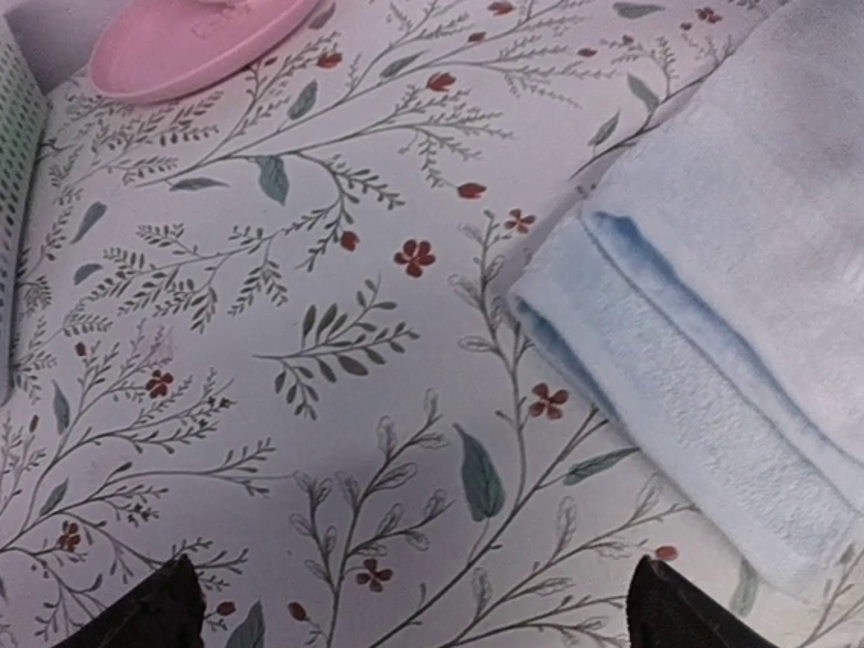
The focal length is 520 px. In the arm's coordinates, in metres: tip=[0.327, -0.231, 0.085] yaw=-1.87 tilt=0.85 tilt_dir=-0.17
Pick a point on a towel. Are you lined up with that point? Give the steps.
Towel: pixel (717, 298)
Spot straight below the gripper: (450, 571)
Error right in the image: about 0.104 m
Error up in the image: about 0.088 m
Image right, in the arm's axes = (cos(yaw), sin(yaw)) = (cos(-1.87), sin(-1.87)) = (-0.295, -0.956)
Image up, in the arm's axes = (-sin(yaw), cos(yaw)) = (0.956, -0.295)
Move = error right * image right + error up * image up = 0.104 * (-0.295, -0.956) + 0.088 * (0.956, -0.295) = (0.053, -0.125) m
New position = tip + move = (0.327, -0.231) + (0.053, -0.125) = (0.380, -0.356) m
Length of the move = sqrt(0.053^2 + (-0.125)^2) = 0.136 m
Lined up (within 0.02 m)? 0.136 >= 0.02, so no
